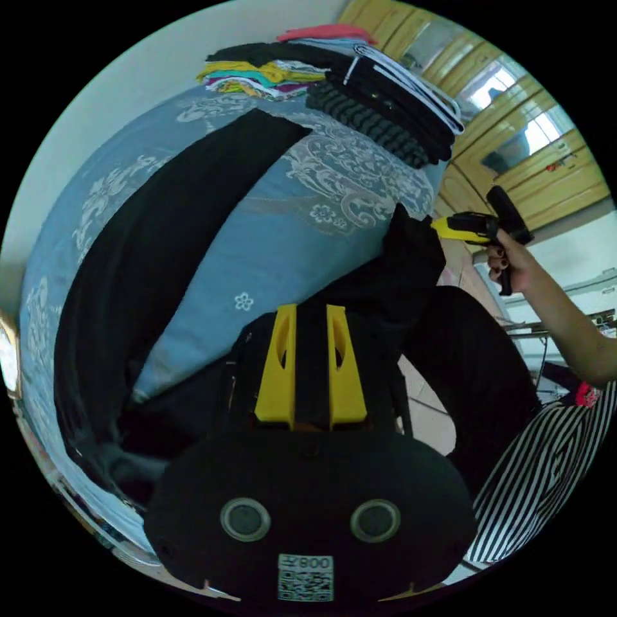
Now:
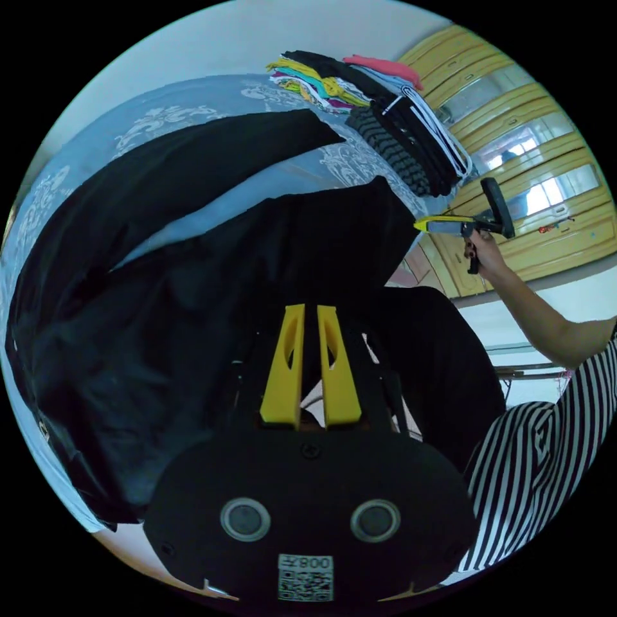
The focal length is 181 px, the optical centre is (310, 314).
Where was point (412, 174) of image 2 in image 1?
[402, 145]
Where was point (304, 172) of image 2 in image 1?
[273, 202]
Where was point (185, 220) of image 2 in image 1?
[170, 325]
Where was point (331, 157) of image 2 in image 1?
[300, 162]
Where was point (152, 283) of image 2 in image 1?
[172, 397]
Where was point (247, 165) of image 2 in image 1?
[205, 225]
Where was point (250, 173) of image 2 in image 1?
[212, 235]
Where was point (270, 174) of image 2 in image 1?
[234, 225]
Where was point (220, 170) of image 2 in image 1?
[180, 246]
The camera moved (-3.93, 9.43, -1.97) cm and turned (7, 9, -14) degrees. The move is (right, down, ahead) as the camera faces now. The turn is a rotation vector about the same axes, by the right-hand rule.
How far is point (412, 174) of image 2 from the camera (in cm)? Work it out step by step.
In image 1: (402, 145)
Lens distortion: too large to triangulate
Depth ~ 34.5 cm
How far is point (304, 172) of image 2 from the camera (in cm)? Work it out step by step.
In image 1: (273, 202)
Lens distortion: too large to triangulate
Depth ~ 23.9 cm
